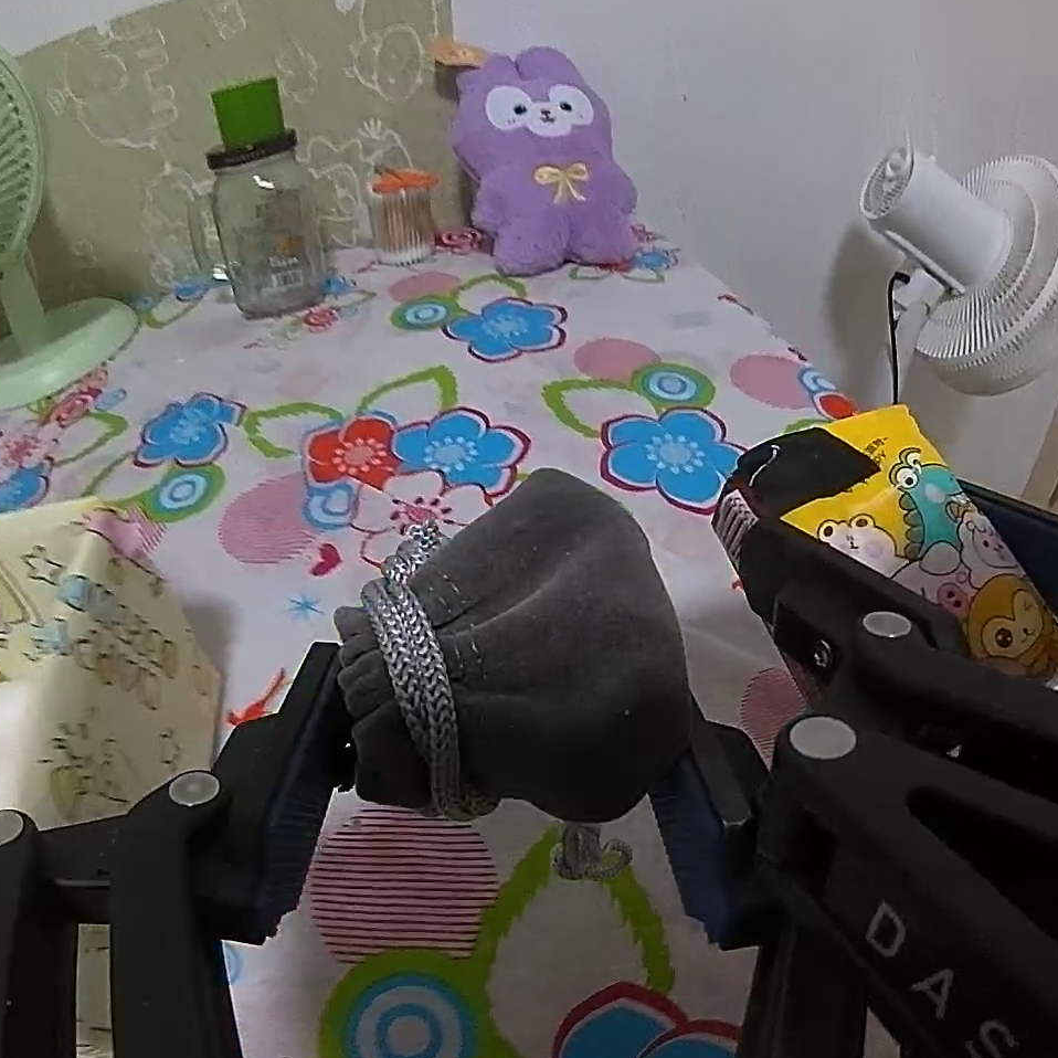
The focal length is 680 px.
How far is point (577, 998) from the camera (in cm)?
14.9
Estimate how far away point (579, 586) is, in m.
0.100
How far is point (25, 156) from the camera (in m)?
0.347
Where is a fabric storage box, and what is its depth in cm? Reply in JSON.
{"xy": [27, 592], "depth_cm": 19.0}
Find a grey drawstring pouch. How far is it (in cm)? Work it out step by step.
Position in the image: (548, 612)
Opposite edges: (339, 683), (678, 629)
Size in the image = √((678 - 339)² + (683 - 629)²) = 343 px
True size ≈ 5.1 cm
Distance = focal length · true size / size in the image = 680 · 5.1 / 343 = 10.1 cm
